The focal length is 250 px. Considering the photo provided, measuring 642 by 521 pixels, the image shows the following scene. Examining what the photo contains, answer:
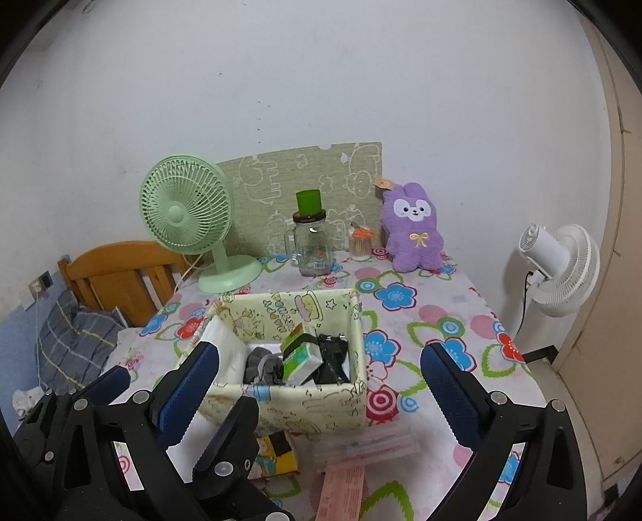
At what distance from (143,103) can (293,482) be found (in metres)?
0.93

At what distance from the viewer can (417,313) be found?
39.9 cm

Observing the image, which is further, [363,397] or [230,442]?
[363,397]

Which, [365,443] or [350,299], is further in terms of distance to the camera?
[350,299]

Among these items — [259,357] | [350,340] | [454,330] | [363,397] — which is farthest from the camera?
[454,330]

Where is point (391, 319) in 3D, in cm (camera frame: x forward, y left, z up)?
(39.6, -12.1, -7.5)

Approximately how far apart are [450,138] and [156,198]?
701 mm

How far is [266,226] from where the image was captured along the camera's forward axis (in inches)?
25.82

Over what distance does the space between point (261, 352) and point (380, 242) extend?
1.525ft

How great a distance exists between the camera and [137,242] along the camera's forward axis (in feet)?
2.19

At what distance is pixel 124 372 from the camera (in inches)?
4.69

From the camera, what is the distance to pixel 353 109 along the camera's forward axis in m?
0.50

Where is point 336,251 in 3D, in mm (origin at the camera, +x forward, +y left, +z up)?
(666, -47, 62)

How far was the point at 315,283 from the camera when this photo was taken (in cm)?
53.0

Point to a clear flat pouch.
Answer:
[364,443]

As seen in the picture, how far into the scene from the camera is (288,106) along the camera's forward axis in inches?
19.68

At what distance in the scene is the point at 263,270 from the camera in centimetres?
61.4

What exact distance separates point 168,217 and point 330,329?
366 mm
